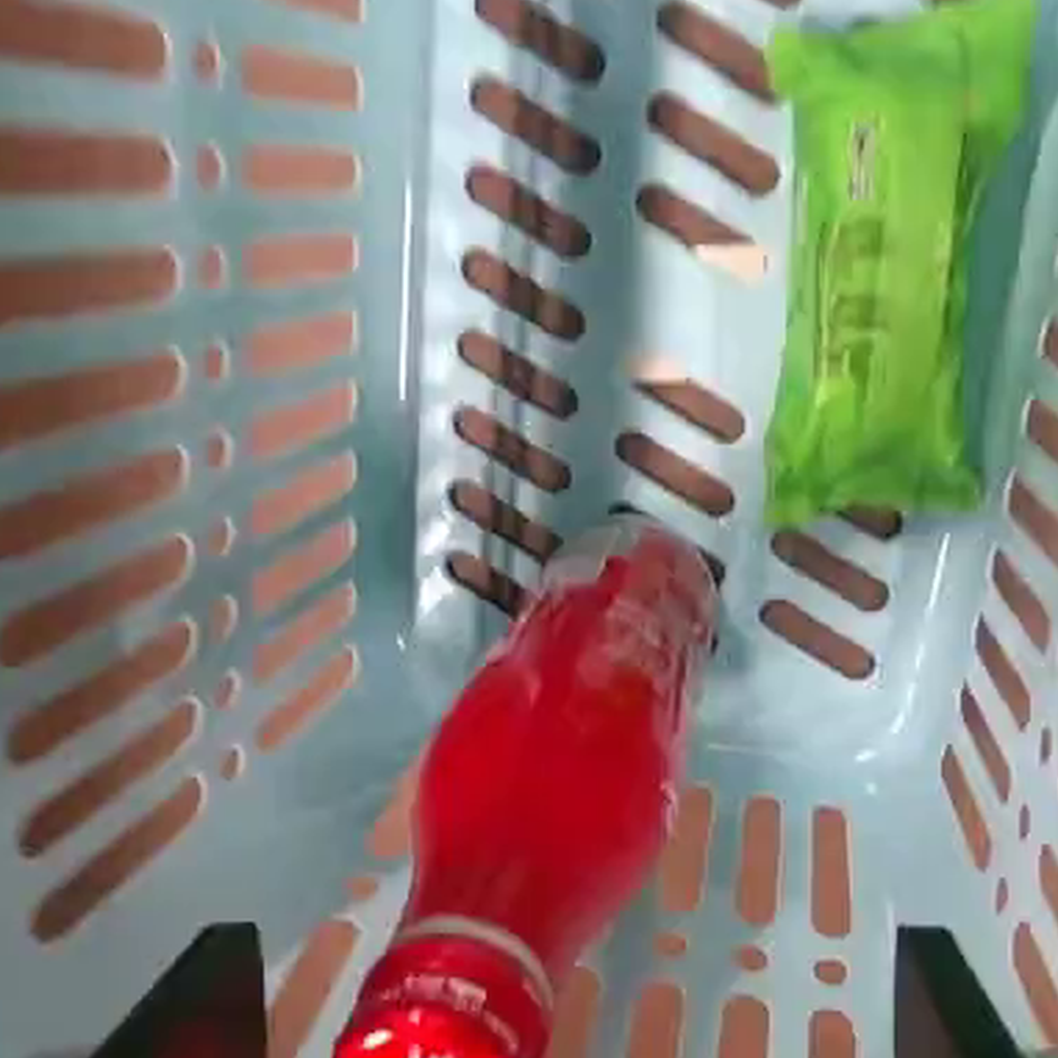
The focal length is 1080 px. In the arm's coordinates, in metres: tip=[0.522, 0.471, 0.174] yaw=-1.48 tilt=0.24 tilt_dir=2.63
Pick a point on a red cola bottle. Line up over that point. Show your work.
Red cola bottle: pixel (551, 803)
Where the gripper would land: (586, 936)
Offset right in the picture ≈ -0.010 m
Offset up in the picture ≈ 0.009 m
Picture right, in the arm's axes = (cos(yaw), sin(yaw)) = (cos(-1.48), sin(-1.48)) = (0.091, -0.996)
Picture up, in the arm's axes = (-sin(yaw), cos(yaw)) = (0.996, 0.091)
Move = offset right · picture right + offset up · picture up = -0.010 · (0.091, -0.996) + 0.009 · (0.996, 0.091) = (0.008, 0.011) m
New position = tip + move = (0.522, 0.471) + (0.008, 0.011) = (0.530, 0.482) m
Distance to move = √(0.008² + 0.011²) = 0.014 m
Lined up to begin with (within 0.02 m)? 0.014 < 0.02, so yes
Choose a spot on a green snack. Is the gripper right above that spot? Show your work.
Green snack: pixel (889, 248)
Where the gripper would land: (586, 936)
Offset right in the picture ≈ 0.046 m
Offset up in the picture ≈ 0.091 m
Picture right, in the arm's axes = (cos(yaw), sin(yaw)) = (cos(-1.48), sin(-1.48)) = (0.091, -0.996)
Picture up, in the arm's axes = (-sin(yaw), cos(yaw)) = (0.996, 0.091)
Move = offset right · picture right + offset up · picture up = 0.046 · (0.091, -0.996) + 0.091 · (0.996, 0.091) = (0.095, -0.038) m
New position = tip + move = (0.522, 0.471) + (0.095, -0.038) = (0.617, 0.433) m
Distance to move = √(0.095² + (-0.038)²) = 0.102 m
Lined up (within 0.02 m)? 0.102 ≥ 0.02, so no
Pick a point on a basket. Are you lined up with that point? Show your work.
Basket: pixel (87, 306)
Where the gripper would land: (586, 936)
Offset right in the picture ≈ -0.094 m
Offset up in the picture ≈ 0.085 m
Picture right, in the arm's axes = (cos(yaw), sin(yaw)) = (cos(-1.48), sin(-1.48)) = (0.091, -0.996)
Picture up, in the arm's axes = (-sin(yaw), cos(yaw)) = (0.996, 0.091)
Move = offset right · picture right + offset up · picture up = -0.094 · (0.091, -0.996) + 0.085 · (0.996, 0.091) = (0.076, 0.101) m
New position = tip + move = (0.522, 0.471) + (0.076, 0.101) = (0.598, 0.572) m
Distance to move = √(0.076² + 0.101²) = 0.126 m
Lined up (within 0.02 m)? 0.126 ≥ 0.02, so no
